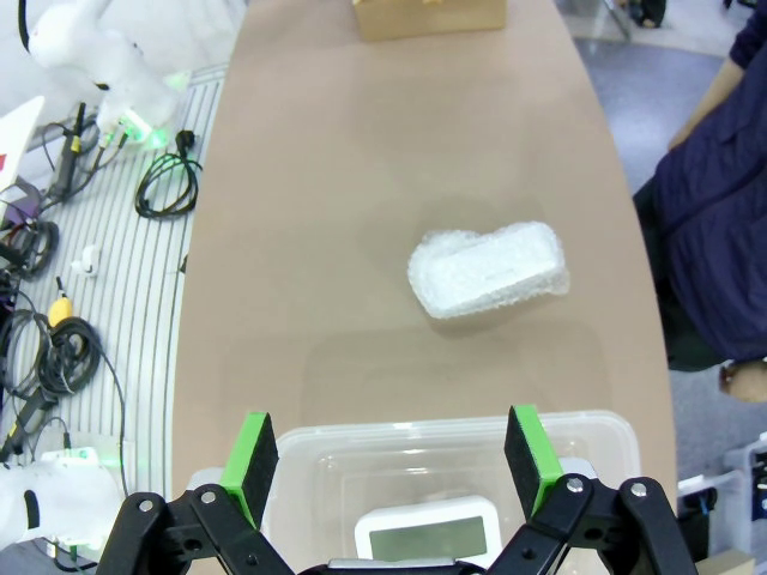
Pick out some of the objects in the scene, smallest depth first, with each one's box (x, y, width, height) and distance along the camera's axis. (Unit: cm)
- white digital display device: [355, 496, 147, 72], 36.5 cm
- bubble wrapped package: [409, 222, 160, 97], 41.2 cm
- clear plastic container: [264, 411, 376, 164], 44.5 cm

